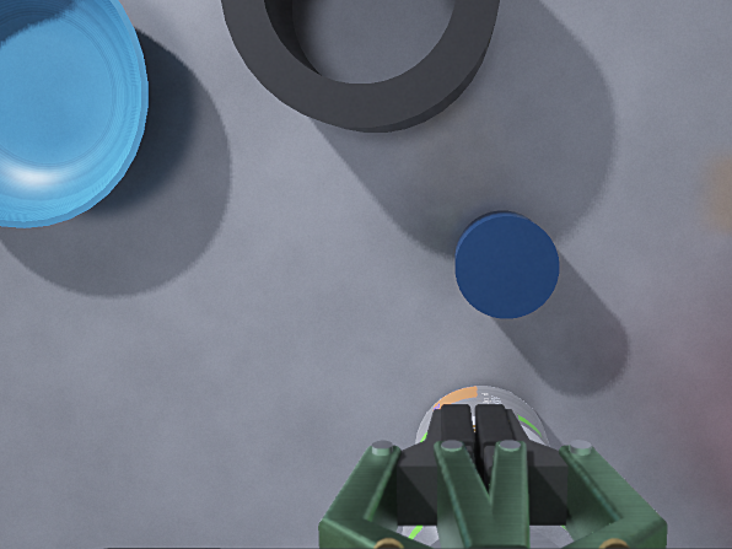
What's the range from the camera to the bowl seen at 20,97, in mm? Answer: 327 millimeters
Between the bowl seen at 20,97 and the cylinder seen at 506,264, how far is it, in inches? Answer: 9.5 inches
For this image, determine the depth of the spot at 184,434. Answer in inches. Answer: 13.8 inches
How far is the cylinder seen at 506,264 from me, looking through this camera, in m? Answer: 0.279 meters
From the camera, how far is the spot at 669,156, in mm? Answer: 294 millimeters
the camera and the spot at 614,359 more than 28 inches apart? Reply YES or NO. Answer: NO
